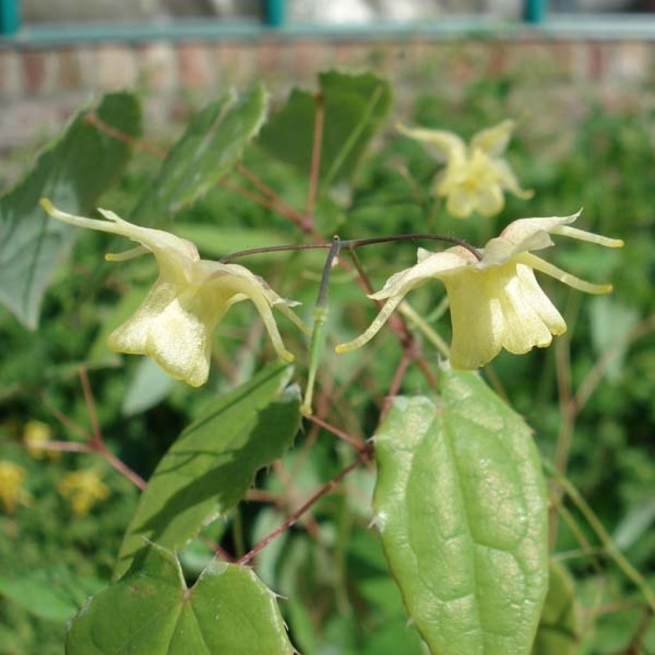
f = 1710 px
Query: Whats the length of the epimedium flower seen at (493, 290)
Answer in inches.
Result: 1.5 inches
Query: the depth at the reddish-brown stem seen at (306, 507) in inches?
Result: 9.1 inches
Query: How far from the camera would you say the epimedium flower seen at (493, 290) is in inches?
Result: 8.7 inches
Query: How much distance separates the camera from the green leaf seen at (215, 462) in inches?
Result: 9.6 inches
